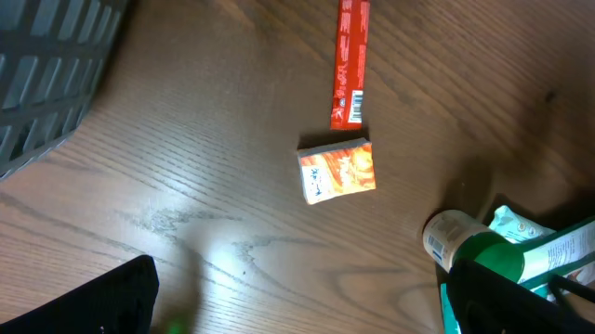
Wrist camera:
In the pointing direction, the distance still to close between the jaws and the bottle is 7 inches.
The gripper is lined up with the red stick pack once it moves 2 inches to the right and 1 inch up.
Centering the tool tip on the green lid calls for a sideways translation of 7 inches to the right.
